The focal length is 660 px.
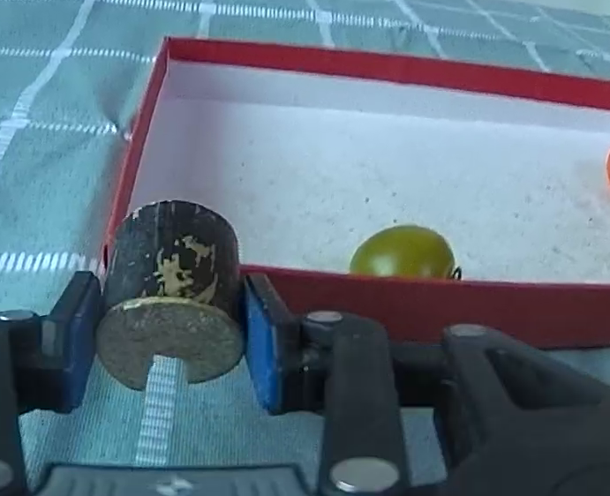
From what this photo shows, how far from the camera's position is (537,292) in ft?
0.661

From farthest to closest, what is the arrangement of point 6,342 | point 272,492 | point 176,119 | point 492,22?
point 492,22
point 176,119
point 6,342
point 272,492

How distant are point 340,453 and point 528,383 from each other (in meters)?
0.036

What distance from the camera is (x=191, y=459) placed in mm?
170

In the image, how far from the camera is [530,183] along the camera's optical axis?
1.055ft

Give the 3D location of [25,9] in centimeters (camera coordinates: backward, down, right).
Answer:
(-42.8, -17.3, -20.3)

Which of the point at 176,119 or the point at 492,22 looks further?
the point at 492,22

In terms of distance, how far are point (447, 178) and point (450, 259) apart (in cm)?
10.6

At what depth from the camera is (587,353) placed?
225 mm

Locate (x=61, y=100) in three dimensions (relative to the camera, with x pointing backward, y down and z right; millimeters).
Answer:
(-319, -76, -126)

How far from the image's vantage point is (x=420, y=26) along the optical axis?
1.714ft

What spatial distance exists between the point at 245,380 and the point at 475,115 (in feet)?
0.768

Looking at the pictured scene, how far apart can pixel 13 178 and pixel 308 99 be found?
0.536 ft

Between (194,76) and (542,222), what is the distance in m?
0.192

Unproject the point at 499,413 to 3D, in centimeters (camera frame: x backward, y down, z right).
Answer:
(-7.9, 2.1, 2.5)

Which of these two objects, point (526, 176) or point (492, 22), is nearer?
point (526, 176)

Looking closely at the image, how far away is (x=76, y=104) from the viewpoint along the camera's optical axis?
1.038 feet

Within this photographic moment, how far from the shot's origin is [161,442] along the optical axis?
17.2 centimetres

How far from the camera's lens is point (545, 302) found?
0.671 ft

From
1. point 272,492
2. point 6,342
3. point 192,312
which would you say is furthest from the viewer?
point 192,312

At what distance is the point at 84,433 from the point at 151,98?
6.43 inches

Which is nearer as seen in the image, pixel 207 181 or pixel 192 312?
pixel 192 312

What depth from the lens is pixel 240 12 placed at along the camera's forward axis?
0.482 metres
